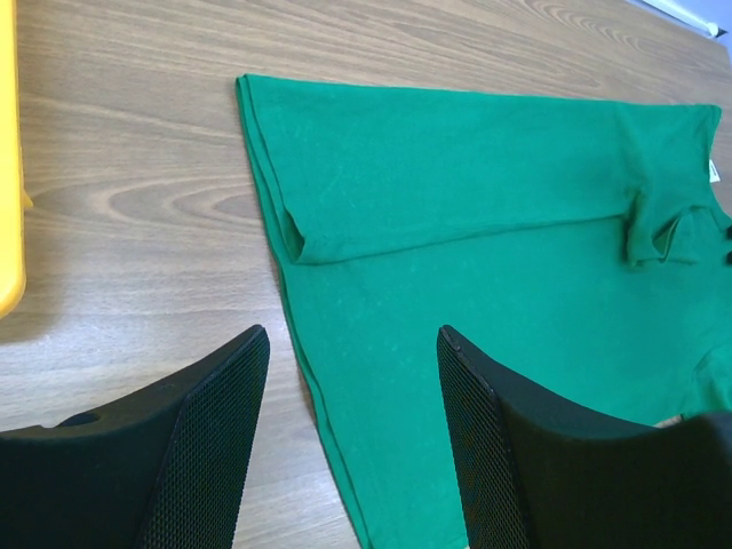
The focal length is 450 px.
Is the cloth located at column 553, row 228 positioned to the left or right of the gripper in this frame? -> right
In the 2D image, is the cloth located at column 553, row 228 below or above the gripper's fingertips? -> above
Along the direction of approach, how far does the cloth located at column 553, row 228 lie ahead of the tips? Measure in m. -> 0.224
